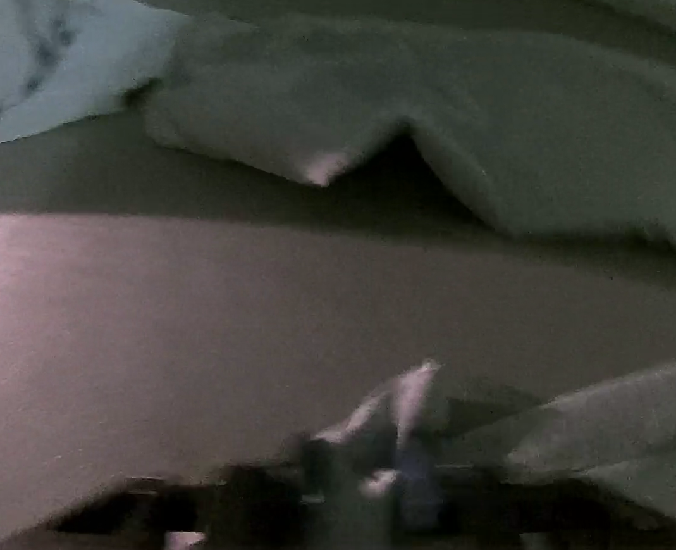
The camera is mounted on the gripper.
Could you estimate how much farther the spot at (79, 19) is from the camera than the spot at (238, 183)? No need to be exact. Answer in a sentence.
The difference in camera distance, the spot at (79, 19) minus the spot at (238, 183), is 97 millimeters.
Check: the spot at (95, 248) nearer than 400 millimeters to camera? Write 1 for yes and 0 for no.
1
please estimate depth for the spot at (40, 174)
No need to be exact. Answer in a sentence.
Looking through the camera, the spot at (40, 174) is about 267 millimeters away.
